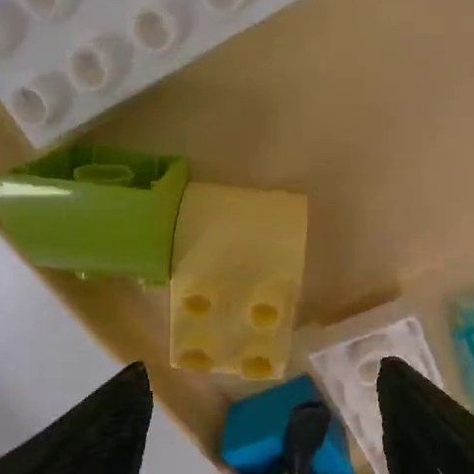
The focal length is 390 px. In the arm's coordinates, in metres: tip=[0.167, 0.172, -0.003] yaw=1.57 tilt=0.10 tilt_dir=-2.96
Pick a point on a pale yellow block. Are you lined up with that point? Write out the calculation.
Pale yellow block: pixel (238, 282)
Where the gripper would land: (266, 356)
Offset right in the picture ≈ -0.007 m
Offset up in the picture ≈ 0.023 m
Picture right, in the arm's axes = (cos(yaw), sin(yaw)) = (cos(1.57), sin(1.57)) = (0.001, 1.000)
Picture up, in the arm's axes = (-sin(yaw), cos(yaw)) = (-1.000, 0.001)
Move = offset right * picture right + offset up * picture up = -0.007 * (0.001, 1.000) + 0.023 * (-1.000, 0.001) = (-0.023, -0.007) m
Target = tip + move = (0.167, 0.172) + (-0.023, -0.007) = (0.144, 0.165) m
Length of the move = sqrt((-0.023)^2 + (-0.007)^2) = 0.024 m
Lined up (within 0.02 m)? 0.024 >= 0.02, so no
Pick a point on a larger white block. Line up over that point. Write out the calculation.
Larger white block: pixel (108, 49)
Where the gripper would land: (266, 356)
Offset right in the picture ≈ -0.035 m
Offset up in the picture ≈ 0.076 m
Picture right, in the arm's axes = (cos(yaw), sin(yaw)) = (cos(1.57), sin(1.57)) = (0.001, 1.000)
Picture up, in the arm's axes = (-sin(yaw), cos(yaw)) = (-1.000, 0.001)
Move = offset right * picture right + offset up * picture up = -0.035 * (0.001, 1.000) + 0.076 * (-1.000, 0.001) = (-0.076, -0.035) m
Target = tip + move = (0.167, 0.172) + (-0.076, -0.035) = (0.091, 0.137) m
Length of the move = sqrt((-0.076)^2 + (-0.035)^2) = 0.084 m
Already lined up (within 0.02 m)? 0.084 >= 0.02, so no
